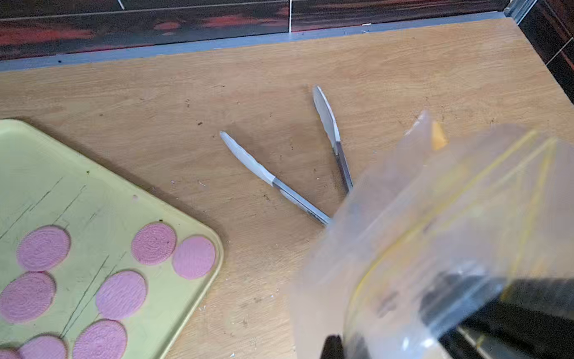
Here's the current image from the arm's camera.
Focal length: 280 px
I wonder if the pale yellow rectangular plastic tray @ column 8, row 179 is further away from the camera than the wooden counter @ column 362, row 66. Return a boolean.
false
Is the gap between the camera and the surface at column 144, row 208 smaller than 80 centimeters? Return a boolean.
true
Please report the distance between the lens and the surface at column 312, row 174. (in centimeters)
approx. 37.1 centimeters
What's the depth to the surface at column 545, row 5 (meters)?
approx. 0.474 meters
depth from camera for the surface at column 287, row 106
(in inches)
approx. 16.4 inches
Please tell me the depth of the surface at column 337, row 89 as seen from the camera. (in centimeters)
approx. 43.2 centimeters
